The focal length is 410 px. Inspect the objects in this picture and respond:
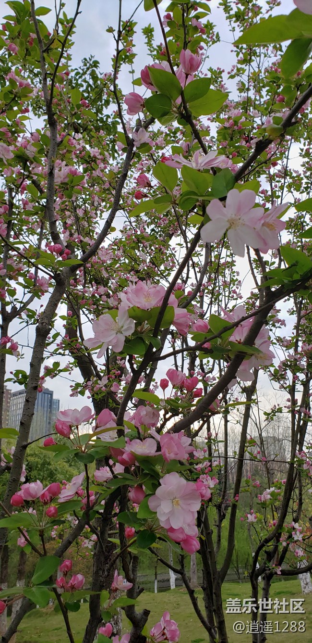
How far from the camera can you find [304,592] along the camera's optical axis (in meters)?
9.19

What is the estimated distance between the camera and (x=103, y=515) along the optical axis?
2.78ft

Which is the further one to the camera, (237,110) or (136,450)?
(237,110)

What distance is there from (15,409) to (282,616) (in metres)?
9.96

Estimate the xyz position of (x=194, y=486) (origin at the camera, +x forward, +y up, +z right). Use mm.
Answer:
(659, -268, 63)

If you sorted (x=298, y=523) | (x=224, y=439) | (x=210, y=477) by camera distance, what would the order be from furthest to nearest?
(x=298, y=523) → (x=224, y=439) → (x=210, y=477)

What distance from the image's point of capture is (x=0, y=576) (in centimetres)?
190

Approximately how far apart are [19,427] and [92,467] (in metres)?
6.44

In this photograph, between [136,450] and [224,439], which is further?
[224,439]

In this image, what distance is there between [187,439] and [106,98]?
4322 mm

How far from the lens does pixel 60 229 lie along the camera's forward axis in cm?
430

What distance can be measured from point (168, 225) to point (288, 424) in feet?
16.7

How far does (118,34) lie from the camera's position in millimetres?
1546

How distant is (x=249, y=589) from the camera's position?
32.9ft

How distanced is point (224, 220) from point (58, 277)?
106 centimetres

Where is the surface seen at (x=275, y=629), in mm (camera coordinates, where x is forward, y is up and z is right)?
(5504, -4171, 1626)

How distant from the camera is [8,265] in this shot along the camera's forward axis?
7.80ft

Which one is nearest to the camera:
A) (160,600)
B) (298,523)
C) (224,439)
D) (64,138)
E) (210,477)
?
(64,138)

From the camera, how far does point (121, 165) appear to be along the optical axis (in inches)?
149

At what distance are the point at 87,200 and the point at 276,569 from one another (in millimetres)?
3521

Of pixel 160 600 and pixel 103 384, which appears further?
pixel 160 600

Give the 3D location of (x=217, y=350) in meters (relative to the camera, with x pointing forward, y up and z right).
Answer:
(0.76, -0.05, 0.11)

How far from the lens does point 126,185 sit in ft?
15.6
